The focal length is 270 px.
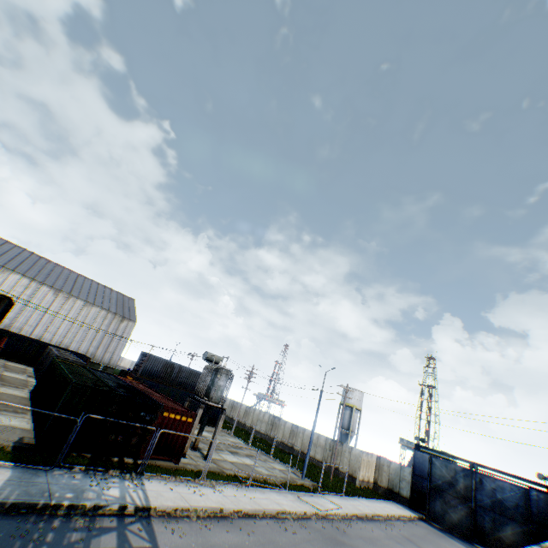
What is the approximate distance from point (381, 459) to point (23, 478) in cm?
3466

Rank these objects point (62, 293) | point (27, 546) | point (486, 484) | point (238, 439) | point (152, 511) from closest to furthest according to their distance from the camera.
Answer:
point (27, 546) < point (152, 511) < point (486, 484) < point (238, 439) < point (62, 293)

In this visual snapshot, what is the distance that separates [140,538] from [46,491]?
12.4 feet

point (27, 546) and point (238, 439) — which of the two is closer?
point (27, 546)

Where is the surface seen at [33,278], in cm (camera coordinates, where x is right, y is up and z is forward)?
(-4158, -82, 4744)

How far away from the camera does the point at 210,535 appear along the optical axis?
11000 mm

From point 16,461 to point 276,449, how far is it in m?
29.9

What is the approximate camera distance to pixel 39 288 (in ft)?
156

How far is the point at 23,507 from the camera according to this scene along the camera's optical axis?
881 centimetres

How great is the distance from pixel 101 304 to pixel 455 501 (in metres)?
61.3

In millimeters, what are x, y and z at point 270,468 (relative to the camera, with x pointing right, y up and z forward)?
(-347, -17540, 24672)

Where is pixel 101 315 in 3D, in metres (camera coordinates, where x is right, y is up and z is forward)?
(-33.51, -8.07, 53.22)

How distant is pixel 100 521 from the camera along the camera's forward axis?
950 centimetres

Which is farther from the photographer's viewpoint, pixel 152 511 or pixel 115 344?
pixel 115 344

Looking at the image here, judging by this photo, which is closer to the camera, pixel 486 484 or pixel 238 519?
pixel 238 519

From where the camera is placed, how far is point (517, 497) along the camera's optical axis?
950 inches

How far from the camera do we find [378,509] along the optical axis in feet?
77.5

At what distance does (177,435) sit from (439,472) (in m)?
27.8

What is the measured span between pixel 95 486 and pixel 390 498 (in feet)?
104

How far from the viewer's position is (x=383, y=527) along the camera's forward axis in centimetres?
1967

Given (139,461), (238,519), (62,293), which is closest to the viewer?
(238,519)

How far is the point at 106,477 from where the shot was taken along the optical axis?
12.2 m

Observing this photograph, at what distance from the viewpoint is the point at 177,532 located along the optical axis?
1047 centimetres
